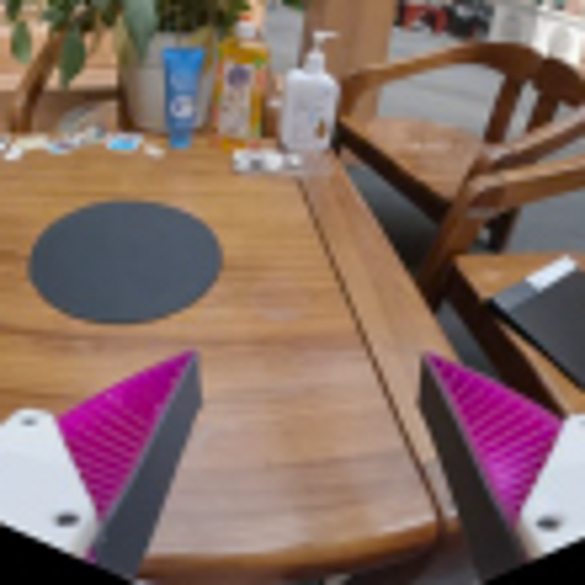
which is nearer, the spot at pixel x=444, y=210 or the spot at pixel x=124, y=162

It looks like the spot at pixel x=124, y=162 is nearer.

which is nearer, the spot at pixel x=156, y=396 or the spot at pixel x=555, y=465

It looks like the spot at pixel x=555, y=465 is nearer.

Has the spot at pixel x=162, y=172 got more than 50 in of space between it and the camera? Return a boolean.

false

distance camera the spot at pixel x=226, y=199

I'd say 23.6 in.

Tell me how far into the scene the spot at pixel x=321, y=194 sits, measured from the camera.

24.9 in, roughly.

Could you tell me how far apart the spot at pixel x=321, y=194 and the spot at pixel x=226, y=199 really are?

Best guess: 5.2 in.

